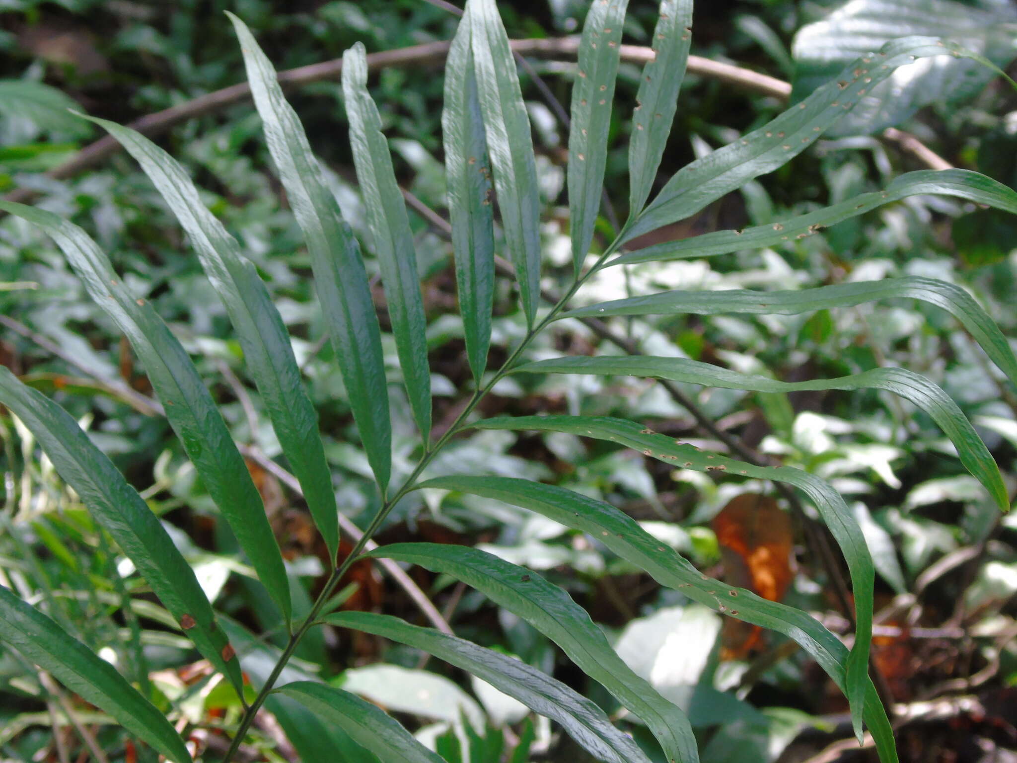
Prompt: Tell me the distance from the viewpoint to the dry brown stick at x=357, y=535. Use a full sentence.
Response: In camera coordinates, the dry brown stick at x=357, y=535 has a depth of 50.7cm.

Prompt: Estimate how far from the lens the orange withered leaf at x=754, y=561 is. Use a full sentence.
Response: Along the camera's viewing axis, the orange withered leaf at x=754, y=561 is 53.4cm out.

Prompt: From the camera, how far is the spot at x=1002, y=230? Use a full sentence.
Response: In this image, the depth of the spot at x=1002, y=230 is roughly 55.3cm.

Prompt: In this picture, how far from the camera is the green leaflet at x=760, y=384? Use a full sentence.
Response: From the viewpoint of this photo, the green leaflet at x=760, y=384 is 28.3cm away.

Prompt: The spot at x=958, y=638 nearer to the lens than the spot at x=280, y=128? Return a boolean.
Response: false

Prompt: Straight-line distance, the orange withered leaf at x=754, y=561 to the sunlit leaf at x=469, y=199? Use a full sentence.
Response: Measured in 3D, the distance from the orange withered leaf at x=754, y=561 to the sunlit leaf at x=469, y=199 is 29.3cm.

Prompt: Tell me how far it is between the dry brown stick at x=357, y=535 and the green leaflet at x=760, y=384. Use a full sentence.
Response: The real-world distance between the dry brown stick at x=357, y=535 and the green leaflet at x=760, y=384 is approximately 27.5cm.

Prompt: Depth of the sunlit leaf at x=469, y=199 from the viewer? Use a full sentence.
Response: Relative to the camera, the sunlit leaf at x=469, y=199 sits at a depth of 32.1cm.

